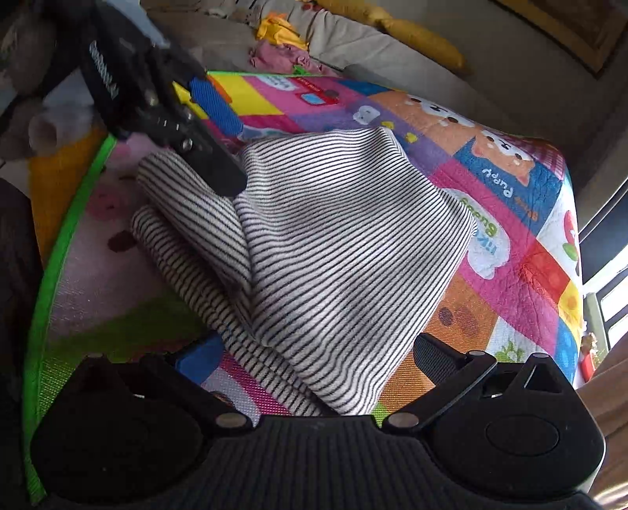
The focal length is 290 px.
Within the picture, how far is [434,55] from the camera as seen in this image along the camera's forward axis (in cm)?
86.9

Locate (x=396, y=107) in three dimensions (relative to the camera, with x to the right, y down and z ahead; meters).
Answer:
(0.149, -0.295, 0.476)

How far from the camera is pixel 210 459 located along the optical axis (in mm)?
44

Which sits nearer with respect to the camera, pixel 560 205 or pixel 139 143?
pixel 139 143

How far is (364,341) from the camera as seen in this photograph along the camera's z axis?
0.173 m

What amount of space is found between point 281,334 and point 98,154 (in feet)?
0.859

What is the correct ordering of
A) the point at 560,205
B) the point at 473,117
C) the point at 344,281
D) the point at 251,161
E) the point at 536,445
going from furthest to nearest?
the point at 473,117, the point at 560,205, the point at 251,161, the point at 344,281, the point at 536,445

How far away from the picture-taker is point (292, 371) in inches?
6.21

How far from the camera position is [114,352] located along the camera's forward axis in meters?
0.134

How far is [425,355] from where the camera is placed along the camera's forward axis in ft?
0.367

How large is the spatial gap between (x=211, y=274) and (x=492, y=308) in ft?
0.937

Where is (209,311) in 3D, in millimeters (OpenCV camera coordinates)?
(-63, 27, 164)

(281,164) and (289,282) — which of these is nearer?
(289,282)

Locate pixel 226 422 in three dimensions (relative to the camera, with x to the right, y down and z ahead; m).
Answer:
(-0.020, 0.035, 0.056)

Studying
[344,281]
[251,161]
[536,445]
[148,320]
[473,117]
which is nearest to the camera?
[536,445]

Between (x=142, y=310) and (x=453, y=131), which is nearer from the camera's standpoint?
(x=142, y=310)

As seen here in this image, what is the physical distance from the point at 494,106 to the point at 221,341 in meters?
1.198

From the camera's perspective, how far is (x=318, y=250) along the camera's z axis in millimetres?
202

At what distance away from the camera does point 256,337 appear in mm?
155

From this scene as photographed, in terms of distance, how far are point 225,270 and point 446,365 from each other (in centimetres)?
12.4

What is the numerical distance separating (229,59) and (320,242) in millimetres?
1103

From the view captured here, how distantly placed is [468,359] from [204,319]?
0.141 meters

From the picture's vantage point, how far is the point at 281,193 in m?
0.230
